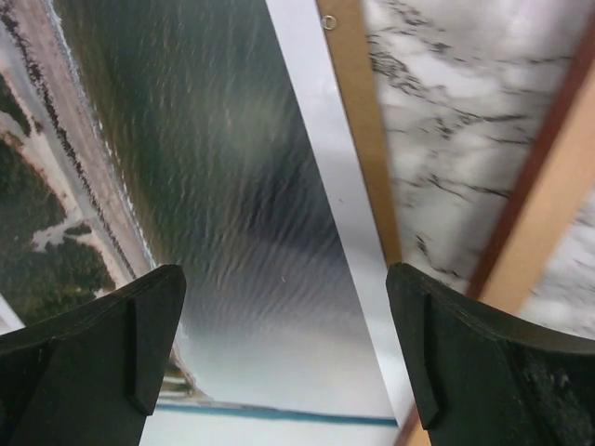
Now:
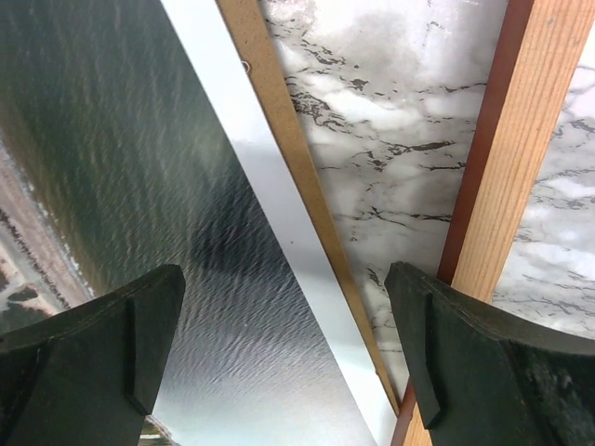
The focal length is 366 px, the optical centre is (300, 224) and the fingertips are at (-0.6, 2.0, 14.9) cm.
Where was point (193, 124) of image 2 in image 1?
[263, 74]
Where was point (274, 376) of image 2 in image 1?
[305, 333]
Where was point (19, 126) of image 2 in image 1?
[99, 65]
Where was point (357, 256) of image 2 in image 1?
[408, 223]
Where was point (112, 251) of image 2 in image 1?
[166, 194]
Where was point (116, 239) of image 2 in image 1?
[172, 183]
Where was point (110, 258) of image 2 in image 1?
[163, 201]
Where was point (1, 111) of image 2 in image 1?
[84, 49]
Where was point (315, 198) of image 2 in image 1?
[375, 160]
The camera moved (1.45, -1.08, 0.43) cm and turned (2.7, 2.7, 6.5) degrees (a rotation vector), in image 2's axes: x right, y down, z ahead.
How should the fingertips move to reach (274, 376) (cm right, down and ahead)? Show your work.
Same point in image 1: (305, 333)
Lens distortion: small
With the camera's turn undone = (305, 333) rotated by (-2.7, -2.7, -6.5) degrees = (301, 352)
Parallax in x = 301 - 274 = 27 px
Pixels from centre = 301 - 300 = 1 px
Depth = (focal length * move right - pixels from centre * move ahead) / parallax = (366 * 1.45 - 1 * 0.43) / 27 = (530.7 - 0.43) / 27 = 530.27 / 27 = 19.6 cm
Right of the camera = (x - centre x) * depth / focal length = (274 - 300) * 19.6 / 366 = -1.4 cm
Down from the camera = (y - centre y) * depth / focal length = (376 - 224) * 19.6 / 366 = 8.1 cm
From the fingertips = (right, down, depth) - fingertips = (-1.4, 8.1, 19.6) - (-0.6, 2.0, 14.9) = (-0.8, 6.1, 4.7) cm
Would the fingertips close on that exact spot? no
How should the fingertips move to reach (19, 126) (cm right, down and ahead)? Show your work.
Same point in image 1: (99, 65)
Lens distortion: small
With the camera's turn undone = (99, 65) rotated by (-2.7, -2.7, -6.5) degrees = (64, 106)
Parallax in x = 64 - 19 = 45 px
Pixels from centre = 64 - 300 = -236 px
Depth = (focal length * move right - pixels from centre * move ahead) / parallax = (366 * 1.45 - (-236) * 0.43) / 45 = (530.7 - (-101.48)) / 45 = 632.18 / 45 = 14.0 cm
Right of the camera ≈ -10.9 cm
Down from the camera ≈ -3.8 cm
From the fingertips = (right, down, depth) - fingertips = (-10.9, -3.8, 14.0) - (-0.6, 2.0, 14.9) = (-10.3, -5.8, -0.9) cm
Would the fingertips close on that exact spot? no
